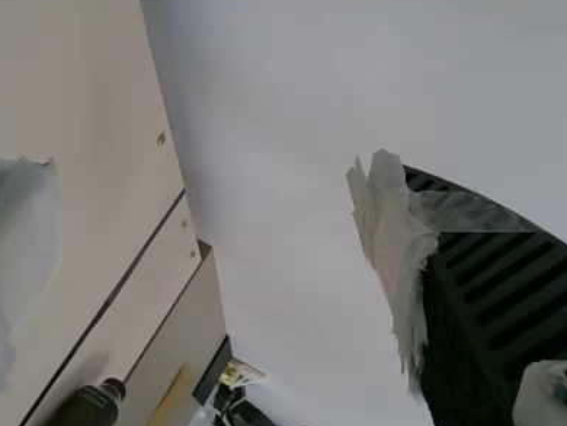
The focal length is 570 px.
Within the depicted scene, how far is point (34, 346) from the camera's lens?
0.597m

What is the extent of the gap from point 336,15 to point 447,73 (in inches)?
3.85

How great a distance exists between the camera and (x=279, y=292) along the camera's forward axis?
0.961 meters

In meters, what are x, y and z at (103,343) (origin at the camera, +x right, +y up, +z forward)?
(-0.247, -0.179, 0.781)

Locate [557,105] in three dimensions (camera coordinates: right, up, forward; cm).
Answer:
(19.8, 7.8, 41.6)

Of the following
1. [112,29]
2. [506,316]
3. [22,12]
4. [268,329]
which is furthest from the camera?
[268,329]

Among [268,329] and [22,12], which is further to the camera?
[268,329]

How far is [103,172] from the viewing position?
56.7 centimetres

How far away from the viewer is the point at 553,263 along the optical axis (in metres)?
0.091

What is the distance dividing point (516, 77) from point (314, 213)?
0.341 metres

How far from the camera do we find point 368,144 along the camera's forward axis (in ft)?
1.825

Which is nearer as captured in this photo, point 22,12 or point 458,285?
point 458,285

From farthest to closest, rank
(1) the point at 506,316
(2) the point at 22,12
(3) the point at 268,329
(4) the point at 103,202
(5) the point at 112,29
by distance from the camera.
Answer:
(3) the point at 268,329, (4) the point at 103,202, (5) the point at 112,29, (2) the point at 22,12, (1) the point at 506,316

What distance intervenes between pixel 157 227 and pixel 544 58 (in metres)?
0.535

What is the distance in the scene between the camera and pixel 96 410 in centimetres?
72.7

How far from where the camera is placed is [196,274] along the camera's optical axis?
1018 mm

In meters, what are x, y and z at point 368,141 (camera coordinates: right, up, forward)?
(0.082, 0.070, 0.554)

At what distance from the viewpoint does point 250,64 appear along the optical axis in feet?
1.794

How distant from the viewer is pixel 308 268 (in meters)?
0.840

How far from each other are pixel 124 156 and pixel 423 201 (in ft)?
1.712

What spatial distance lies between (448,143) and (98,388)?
544mm

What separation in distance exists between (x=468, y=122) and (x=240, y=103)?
244 millimetres
